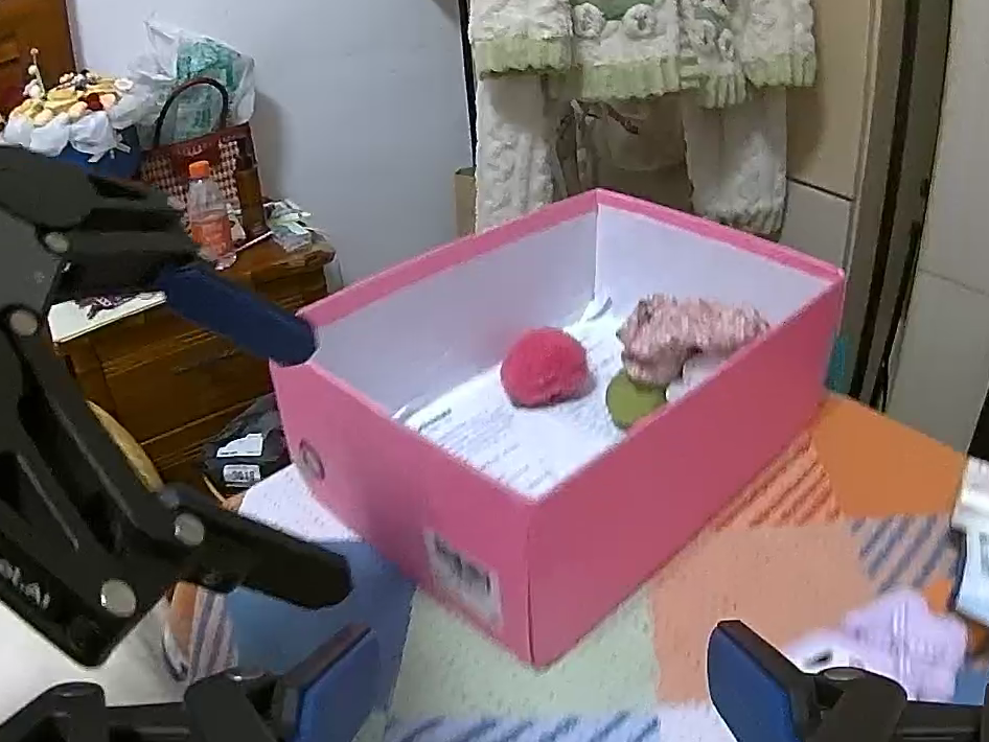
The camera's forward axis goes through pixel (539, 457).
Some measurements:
camera frame is x right, y up, z forward. where is the purple plush, in cm? 16.1, -7.1, 31.1
camera frame is x right, y up, z forward. where is the pink pompom, in cm? 0.5, 6.4, 50.1
